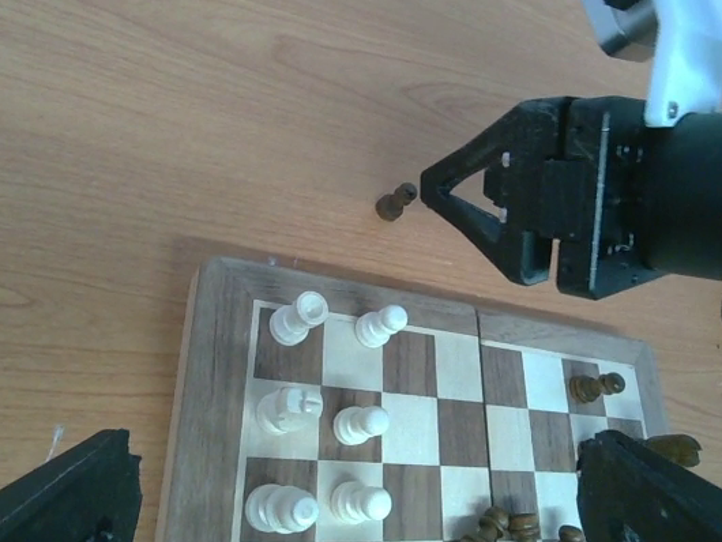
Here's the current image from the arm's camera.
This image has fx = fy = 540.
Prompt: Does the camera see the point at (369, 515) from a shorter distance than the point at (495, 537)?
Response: Yes.

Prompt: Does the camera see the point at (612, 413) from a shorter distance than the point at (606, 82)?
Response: Yes.

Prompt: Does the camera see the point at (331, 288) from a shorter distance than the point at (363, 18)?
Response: Yes.

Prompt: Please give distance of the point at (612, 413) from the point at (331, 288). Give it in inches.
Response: 7.2

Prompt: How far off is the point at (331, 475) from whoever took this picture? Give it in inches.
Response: 8.5

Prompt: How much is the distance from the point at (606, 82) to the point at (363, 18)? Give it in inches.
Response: 10.2

